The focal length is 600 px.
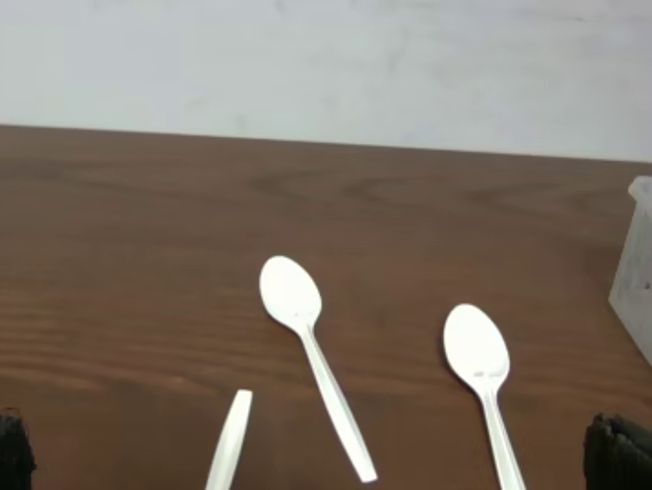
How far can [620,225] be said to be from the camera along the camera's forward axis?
51.9cm

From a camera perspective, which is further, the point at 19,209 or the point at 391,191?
the point at 391,191

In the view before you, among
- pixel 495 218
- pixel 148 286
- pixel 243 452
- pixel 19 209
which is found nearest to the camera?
pixel 243 452

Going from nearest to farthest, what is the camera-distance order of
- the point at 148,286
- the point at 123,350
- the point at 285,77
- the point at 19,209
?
1. the point at 123,350
2. the point at 148,286
3. the point at 19,209
4. the point at 285,77

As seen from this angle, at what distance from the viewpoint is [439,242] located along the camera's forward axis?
1.552 feet

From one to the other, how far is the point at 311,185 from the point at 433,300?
0.181 m

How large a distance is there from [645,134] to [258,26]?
1.324 ft

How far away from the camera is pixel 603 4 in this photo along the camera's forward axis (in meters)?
0.539

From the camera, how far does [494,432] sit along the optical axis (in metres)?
0.312

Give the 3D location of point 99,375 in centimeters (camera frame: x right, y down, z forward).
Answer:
(-12.7, 7.3, 32.6)

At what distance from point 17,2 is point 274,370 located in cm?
42.8

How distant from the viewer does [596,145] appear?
618mm

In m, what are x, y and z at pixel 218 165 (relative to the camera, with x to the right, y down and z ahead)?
(-0.102, -0.075, 0.557)

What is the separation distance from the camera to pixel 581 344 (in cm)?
38.3

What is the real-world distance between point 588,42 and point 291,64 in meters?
0.278

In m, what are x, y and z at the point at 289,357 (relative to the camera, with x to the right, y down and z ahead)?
(-0.022, 0.066, 0.352)

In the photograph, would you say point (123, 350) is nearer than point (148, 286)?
Yes

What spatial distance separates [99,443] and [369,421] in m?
0.138

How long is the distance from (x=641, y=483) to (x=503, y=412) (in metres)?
0.262

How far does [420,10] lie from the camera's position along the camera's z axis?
53.8cm

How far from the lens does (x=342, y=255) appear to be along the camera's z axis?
0.447 m

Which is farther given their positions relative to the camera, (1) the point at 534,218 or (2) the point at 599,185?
(2) the point at 599,185

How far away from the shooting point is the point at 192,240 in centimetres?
44.8
